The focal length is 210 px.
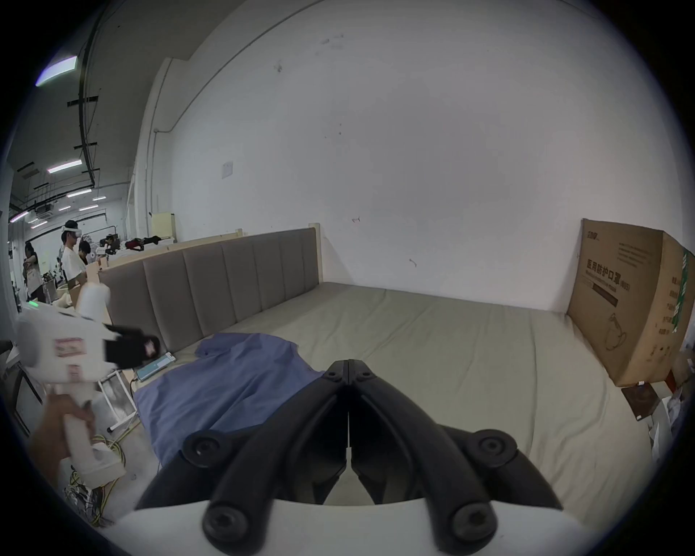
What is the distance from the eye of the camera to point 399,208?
100.7cm

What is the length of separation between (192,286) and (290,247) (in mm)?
542

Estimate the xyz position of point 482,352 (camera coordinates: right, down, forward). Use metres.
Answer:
(0.426, 0.233, 0.530)

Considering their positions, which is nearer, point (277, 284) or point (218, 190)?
point (277, 284)

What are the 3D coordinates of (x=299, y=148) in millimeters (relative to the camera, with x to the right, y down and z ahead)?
(-322, -883, 1196)

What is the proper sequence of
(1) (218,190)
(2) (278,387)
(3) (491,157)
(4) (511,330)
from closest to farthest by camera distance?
(2) (278,387) → (4) (511,330) → (3) (491,157) → (1) (218,190)

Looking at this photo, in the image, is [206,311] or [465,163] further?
[465,163]

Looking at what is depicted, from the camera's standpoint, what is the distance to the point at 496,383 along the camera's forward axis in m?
0.396

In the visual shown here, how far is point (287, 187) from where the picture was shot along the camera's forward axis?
4.345 ft

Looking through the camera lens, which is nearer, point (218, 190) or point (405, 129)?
point (405, 129)

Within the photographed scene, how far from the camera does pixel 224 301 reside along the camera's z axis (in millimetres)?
737

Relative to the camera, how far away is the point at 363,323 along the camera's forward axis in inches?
30.71

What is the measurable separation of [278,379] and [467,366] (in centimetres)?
52.2

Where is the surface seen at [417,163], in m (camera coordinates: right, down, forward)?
(0.353, -0.578, 0.893)

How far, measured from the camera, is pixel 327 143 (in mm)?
1095

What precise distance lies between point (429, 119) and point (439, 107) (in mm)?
90

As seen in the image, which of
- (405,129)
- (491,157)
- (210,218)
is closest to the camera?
(491,157)

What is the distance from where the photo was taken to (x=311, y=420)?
62mm

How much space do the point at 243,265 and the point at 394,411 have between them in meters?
0.877

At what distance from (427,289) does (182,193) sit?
3567 millimetres

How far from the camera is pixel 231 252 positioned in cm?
74.8

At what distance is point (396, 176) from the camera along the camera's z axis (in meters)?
0.964

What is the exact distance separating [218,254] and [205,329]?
29.9 cm
